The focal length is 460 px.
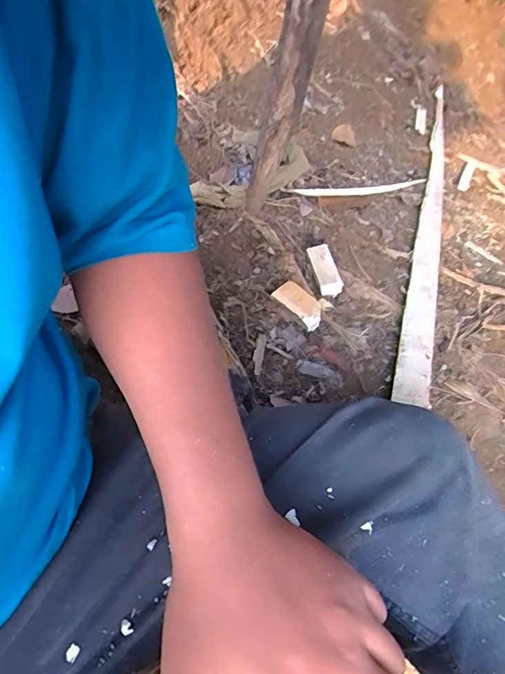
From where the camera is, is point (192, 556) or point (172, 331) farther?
point (172, 331)

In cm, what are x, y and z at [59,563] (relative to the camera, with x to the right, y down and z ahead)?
(-12.0, 14.0, 28.3)

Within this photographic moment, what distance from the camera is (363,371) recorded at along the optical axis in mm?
725

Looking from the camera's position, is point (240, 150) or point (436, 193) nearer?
point (240, 150)

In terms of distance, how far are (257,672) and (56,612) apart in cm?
13.1

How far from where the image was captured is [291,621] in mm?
223

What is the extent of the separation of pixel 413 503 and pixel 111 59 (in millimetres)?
364

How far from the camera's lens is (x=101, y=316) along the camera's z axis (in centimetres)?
29.2

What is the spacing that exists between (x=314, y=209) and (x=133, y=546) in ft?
2.631

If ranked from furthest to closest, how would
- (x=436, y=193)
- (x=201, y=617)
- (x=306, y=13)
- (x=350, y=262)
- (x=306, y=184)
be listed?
(x=436, y=193)
(x=306, y=184)
(x=350, y=262)
(x=306, y=13)
(x=201, y=617)

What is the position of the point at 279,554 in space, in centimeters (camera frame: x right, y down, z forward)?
(1.4, 11.4, 24.0)

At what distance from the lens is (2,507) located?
207 mm

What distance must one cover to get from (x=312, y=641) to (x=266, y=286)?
0.602 meters

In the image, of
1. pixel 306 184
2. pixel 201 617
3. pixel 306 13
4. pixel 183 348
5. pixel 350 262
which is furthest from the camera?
pixel 306 184

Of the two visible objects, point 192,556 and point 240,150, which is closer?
point 192,556

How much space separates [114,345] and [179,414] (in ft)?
0.219

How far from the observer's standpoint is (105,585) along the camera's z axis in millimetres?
290

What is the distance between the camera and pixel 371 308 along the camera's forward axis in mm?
824

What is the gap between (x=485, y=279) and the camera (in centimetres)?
98.9

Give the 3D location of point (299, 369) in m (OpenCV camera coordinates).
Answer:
(0.073, 0.050, 0.717)

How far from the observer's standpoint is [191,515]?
0.237m

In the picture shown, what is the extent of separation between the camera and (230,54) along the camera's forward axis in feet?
4.279

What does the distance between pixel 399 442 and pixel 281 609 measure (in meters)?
0.201
